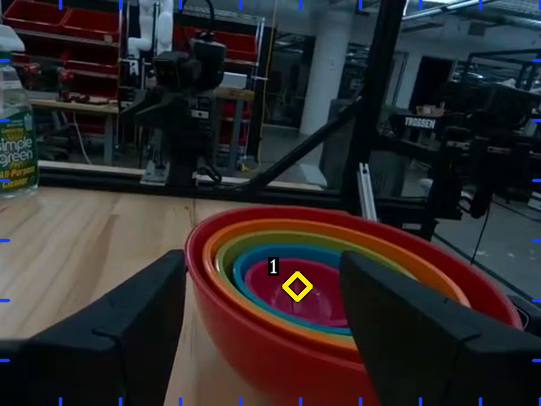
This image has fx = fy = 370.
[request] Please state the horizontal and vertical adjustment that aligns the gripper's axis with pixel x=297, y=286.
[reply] right: 2 inches / down: 6 inches
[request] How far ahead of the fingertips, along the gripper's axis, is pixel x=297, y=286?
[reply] approximately 9 inches
